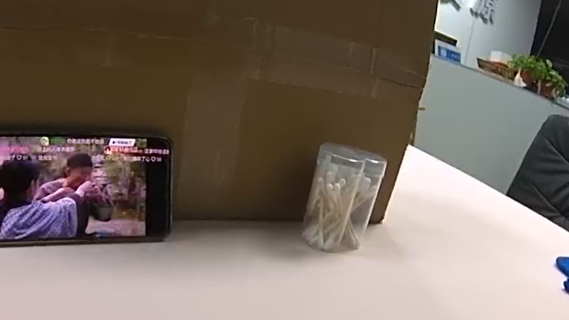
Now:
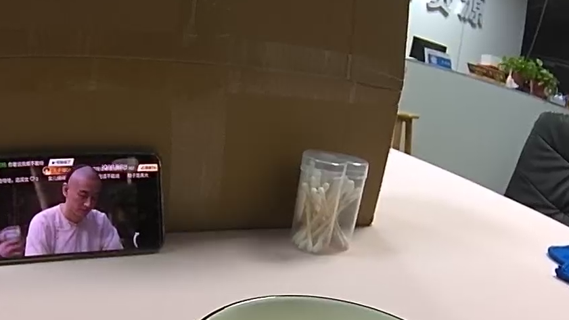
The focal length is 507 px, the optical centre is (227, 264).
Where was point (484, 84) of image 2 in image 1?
[492, 80]
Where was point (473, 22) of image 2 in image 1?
[484, 18]
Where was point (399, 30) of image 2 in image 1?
[426, 26]
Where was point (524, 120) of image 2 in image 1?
[532, 121]
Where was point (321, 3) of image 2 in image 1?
out of view
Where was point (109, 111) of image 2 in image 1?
[121, 90]
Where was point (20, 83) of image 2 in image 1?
[29, 55]
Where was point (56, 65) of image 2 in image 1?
[68, 38]
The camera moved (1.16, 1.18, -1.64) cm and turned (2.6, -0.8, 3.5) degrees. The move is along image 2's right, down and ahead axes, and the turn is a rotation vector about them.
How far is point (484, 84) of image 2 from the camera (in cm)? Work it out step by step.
In image 1: (492, 80)
Lens distortion: too large to triangulate
Depth ≈ 288.9 cm
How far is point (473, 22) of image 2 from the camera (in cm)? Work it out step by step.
In image 1: (484, 18)
Lens distortion: too large to triangulate
Depth ≈ 471.6 cm
